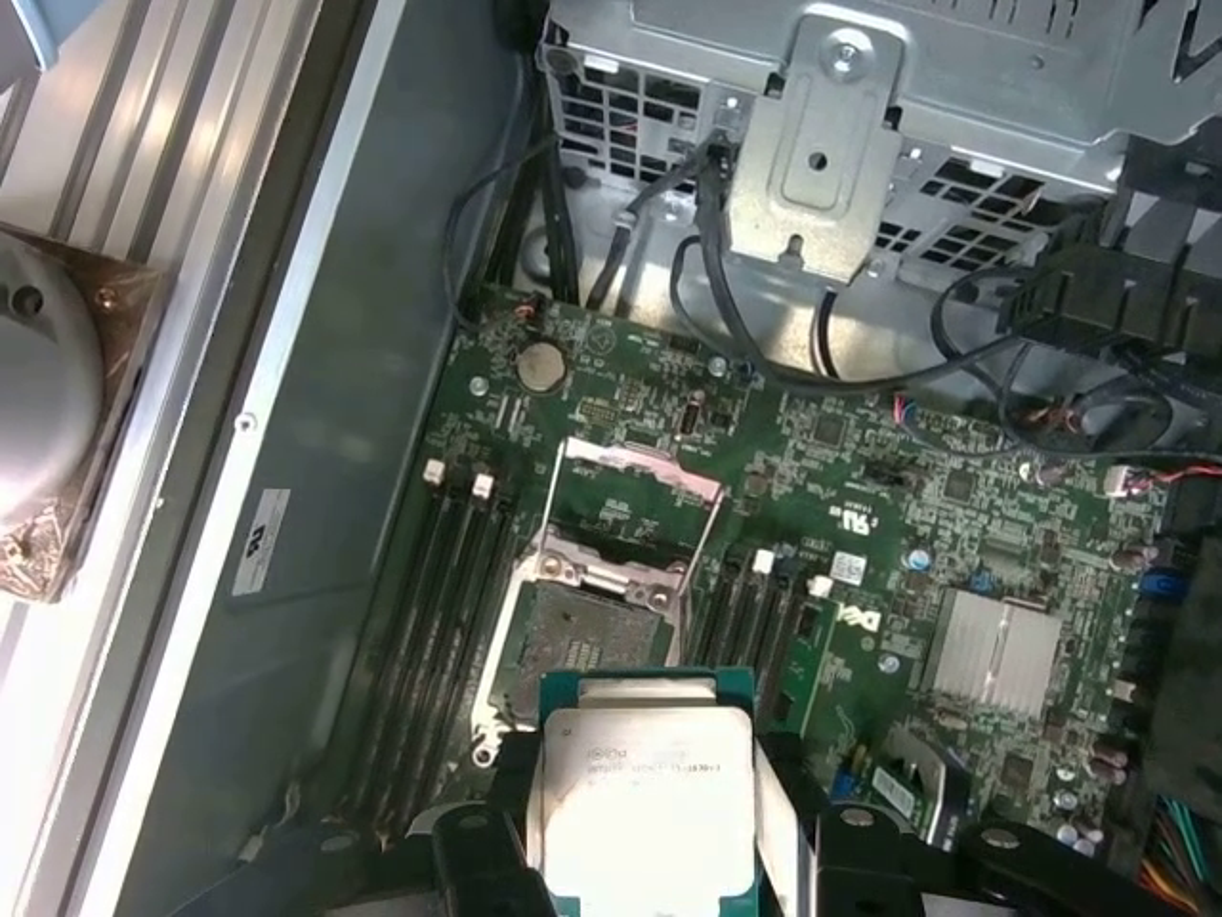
Teleop here, how wide is the silver heatsink at column 995, row 648 so I can set the jaws? Answer: 4.7 cm
How far does the silver heatsink at column 995, row 648 lie from the point of view of this shot? Answer: 29.8 cm
I want to know how far the silver heatsink at column 995, row 648 is from the motherboard at column 927, row 606. Answer: 2.9 cm
How far does the camera sit from the motherboard? Answer: 31.0 cm
